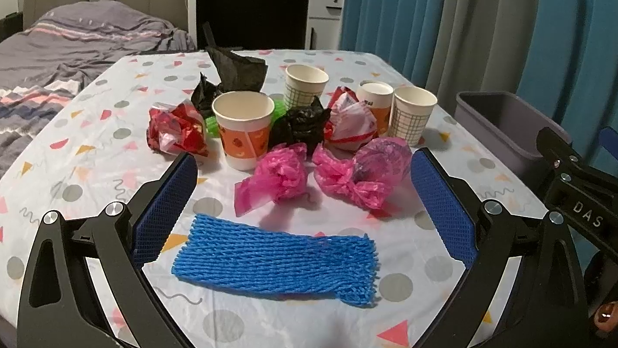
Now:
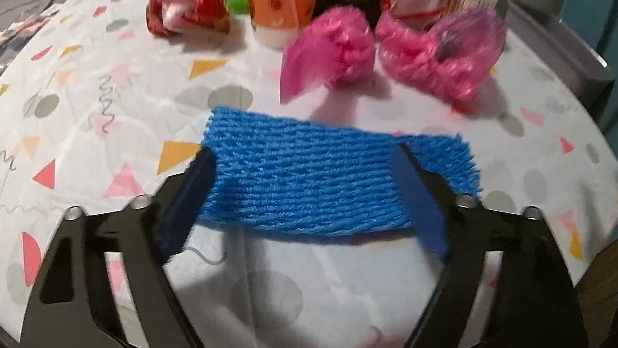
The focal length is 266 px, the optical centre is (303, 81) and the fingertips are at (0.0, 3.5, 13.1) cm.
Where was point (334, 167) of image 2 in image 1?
[268, 255]
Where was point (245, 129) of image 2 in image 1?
[215, 229]
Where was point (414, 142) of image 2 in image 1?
[326, 241]
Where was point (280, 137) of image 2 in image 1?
[236, 235]
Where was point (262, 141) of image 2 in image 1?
[225, 237]
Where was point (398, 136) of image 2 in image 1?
[315, 237]
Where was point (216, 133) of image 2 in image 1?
[197, 231]
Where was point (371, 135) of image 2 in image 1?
[294, 237]
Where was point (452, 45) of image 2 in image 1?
[362, 173]
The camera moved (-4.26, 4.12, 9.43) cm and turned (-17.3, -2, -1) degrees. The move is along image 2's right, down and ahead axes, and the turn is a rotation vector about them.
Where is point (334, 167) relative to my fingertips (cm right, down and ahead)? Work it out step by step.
Same point in image 1: (268, 255)
Lens distortion: too large to triangulate
Depth by eye ≈ 13.5 cm
Right of the camera ≈ 1.6 cm
Down from the camera ≈ 4.6 cm
Offset = (right, down, depth) - fingertips = (1.6, 4.6, 13.5) - (0.0, 3.5, 13.1) = (1.6, 1.1, 0.4) cm
Would closing now pinch that exact spot? maybe
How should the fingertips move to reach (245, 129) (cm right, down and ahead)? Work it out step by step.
Same point in image 1: (215, 229)
Lens distortion: too large to triangulate
Depth by eye ≈ 15.5 cm
Right of the camera ≈ -3.5 cm
Down from the camera ≈ 2.9 cm
Offset = (right, down, depth) - fingertips = (-3.5, 2.9, 15.5) - (0.0, 3.5, 13.1) = (-3.5, -0.6, 2.4) cm
Would closing now pinch that exact spot? no
